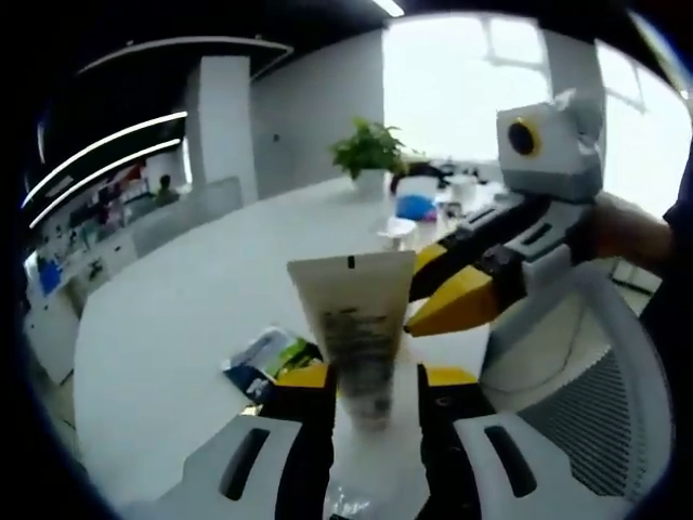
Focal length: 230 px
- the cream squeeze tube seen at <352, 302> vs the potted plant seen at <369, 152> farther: The potted plant
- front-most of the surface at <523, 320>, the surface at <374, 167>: The surface at <523, 320>
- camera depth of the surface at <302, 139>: 246 cm
